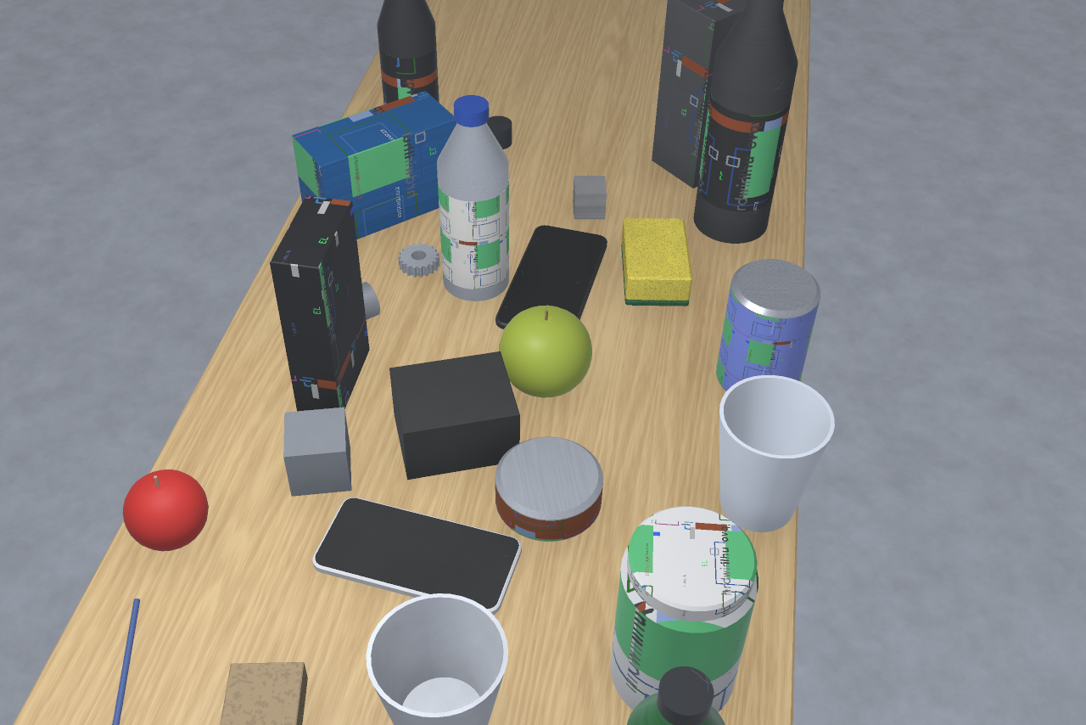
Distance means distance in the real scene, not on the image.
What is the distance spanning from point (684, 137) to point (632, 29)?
1.082ft

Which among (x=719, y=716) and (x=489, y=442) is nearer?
(x=719, y=716)

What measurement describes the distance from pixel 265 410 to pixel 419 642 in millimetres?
301

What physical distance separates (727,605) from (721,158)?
540mm

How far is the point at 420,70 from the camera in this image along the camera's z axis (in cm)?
123.2

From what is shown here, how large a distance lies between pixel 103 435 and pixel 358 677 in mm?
1277

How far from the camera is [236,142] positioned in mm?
2576

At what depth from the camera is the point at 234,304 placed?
2.198m

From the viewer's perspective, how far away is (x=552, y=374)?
38.89 inches

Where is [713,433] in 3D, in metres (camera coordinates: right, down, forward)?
(0.145, 0.060, 1.008)

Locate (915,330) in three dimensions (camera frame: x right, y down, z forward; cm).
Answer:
(68.6, -5.9, 218.0)

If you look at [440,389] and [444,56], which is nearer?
[440,389]

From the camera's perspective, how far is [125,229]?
2351mm

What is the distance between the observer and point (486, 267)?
1.098 metres

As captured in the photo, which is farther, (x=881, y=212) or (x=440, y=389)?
(x=881, y=212)

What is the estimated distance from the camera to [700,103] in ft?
3.903

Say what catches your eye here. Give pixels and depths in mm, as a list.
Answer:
- cube [590, 197]: 1198 mm
- can [548, 489]: 915 mm

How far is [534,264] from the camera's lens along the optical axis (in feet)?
3.777
